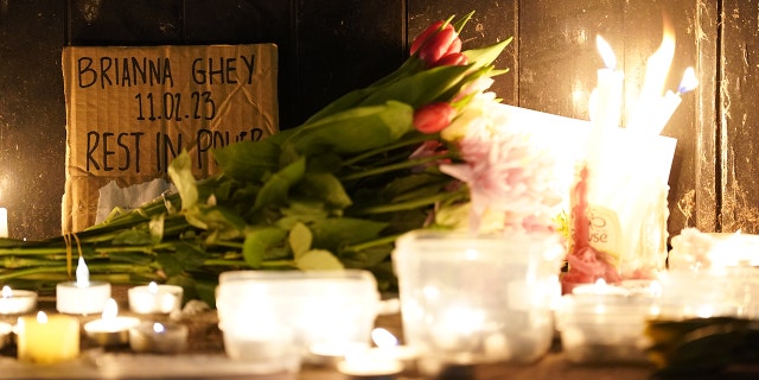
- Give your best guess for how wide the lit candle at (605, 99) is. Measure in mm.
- about 24 mm
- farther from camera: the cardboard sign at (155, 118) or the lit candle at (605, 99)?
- the cardboard sign
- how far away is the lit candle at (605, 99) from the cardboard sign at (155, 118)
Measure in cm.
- about 51.4 cm
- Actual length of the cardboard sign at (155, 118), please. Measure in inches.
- about 9.5 in
